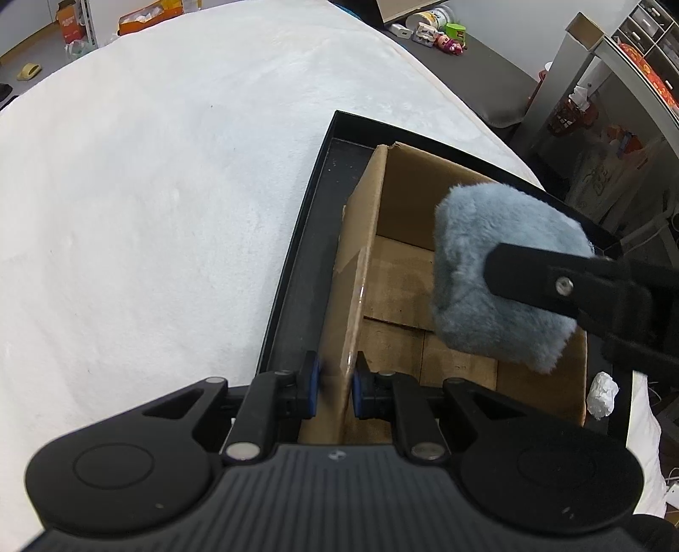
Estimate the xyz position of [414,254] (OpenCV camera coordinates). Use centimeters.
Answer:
(5.9, -2.2, 22.9)

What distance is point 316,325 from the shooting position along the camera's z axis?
210 mm

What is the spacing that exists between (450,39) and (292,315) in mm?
620

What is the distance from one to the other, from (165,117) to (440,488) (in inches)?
13.43

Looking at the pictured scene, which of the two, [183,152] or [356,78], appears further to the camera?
[356,78]

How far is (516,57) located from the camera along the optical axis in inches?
21.27

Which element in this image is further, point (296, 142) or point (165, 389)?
point (296, 142)

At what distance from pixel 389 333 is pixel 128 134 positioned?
0.979 ft

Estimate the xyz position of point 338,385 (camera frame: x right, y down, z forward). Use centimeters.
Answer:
(0.1, 3.8, 11.4)

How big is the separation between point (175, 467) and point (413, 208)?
18.5 cm

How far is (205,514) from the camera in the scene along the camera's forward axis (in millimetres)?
39

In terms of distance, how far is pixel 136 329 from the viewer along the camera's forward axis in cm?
18.2

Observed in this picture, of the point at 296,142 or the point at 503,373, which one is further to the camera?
the point at 296,142

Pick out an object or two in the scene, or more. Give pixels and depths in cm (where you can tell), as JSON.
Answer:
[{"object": "crumpled white paper", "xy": [602, 395]}, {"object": "plush", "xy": [479, 280], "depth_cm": 10.1}, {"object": "shallow black tray", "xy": [296, 263]}, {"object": "white bed", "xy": [148, 191], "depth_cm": 21.8}]

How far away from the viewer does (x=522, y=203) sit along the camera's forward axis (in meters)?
0.10

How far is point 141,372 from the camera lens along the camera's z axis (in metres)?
0.17

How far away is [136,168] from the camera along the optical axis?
223 mm

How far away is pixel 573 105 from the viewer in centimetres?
43.8
